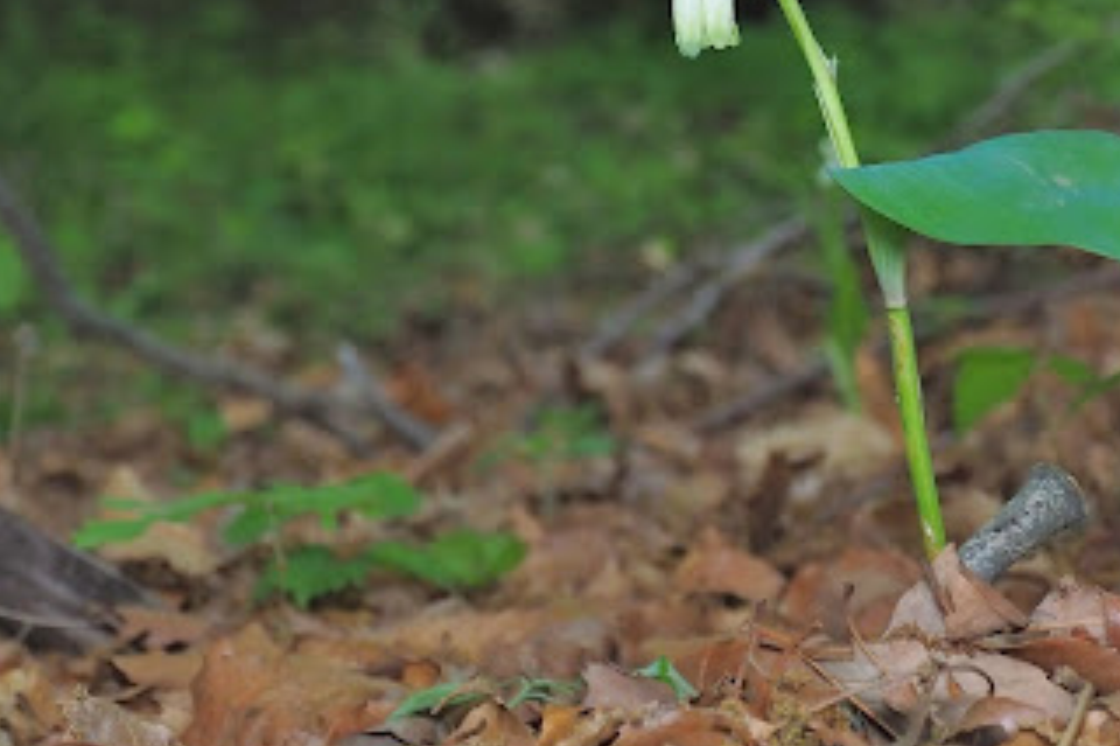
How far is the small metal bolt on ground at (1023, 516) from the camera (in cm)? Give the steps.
Endpoints: (1075, 477), (975, 579)
Physical size ≈ 11.9 cm
Size in pixels = √((1075 − 975)² + (579 − 477)²) = 143 px
Focal length ≈ 2120 px
Depth = focal length × physical size ÷ size in pixels = 2120 × 11.9 ÷ 143 = 176.4 cm
